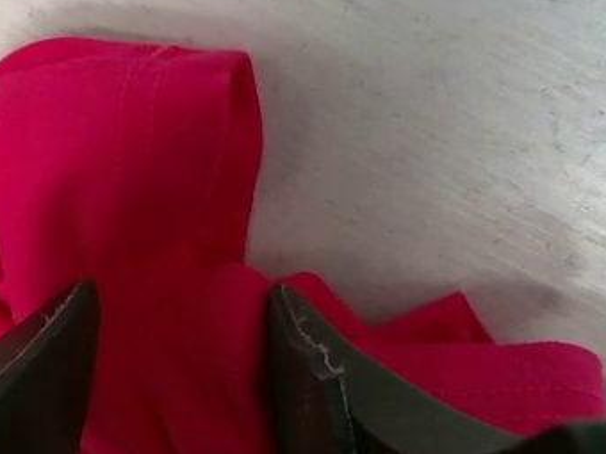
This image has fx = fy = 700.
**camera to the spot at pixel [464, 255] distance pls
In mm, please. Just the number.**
161

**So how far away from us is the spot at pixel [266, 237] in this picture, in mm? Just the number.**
172

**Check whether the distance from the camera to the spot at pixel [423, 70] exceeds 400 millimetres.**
no

